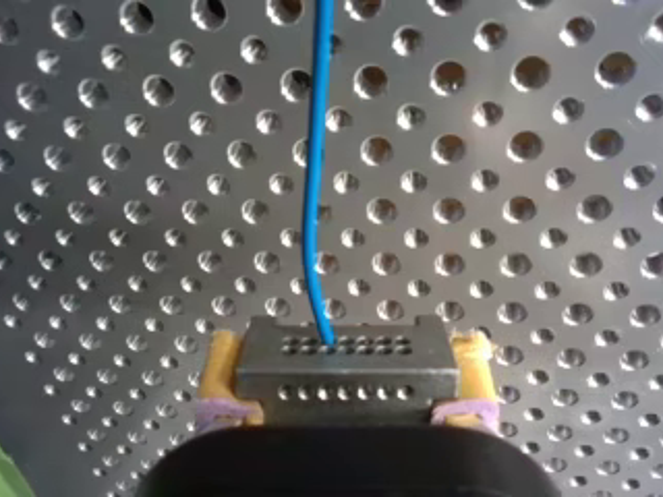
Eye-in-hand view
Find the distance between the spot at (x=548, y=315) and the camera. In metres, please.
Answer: About 0.202 m.
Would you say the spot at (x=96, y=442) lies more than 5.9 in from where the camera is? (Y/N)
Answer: Y.
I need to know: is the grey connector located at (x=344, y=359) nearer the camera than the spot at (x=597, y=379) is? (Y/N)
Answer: Y.
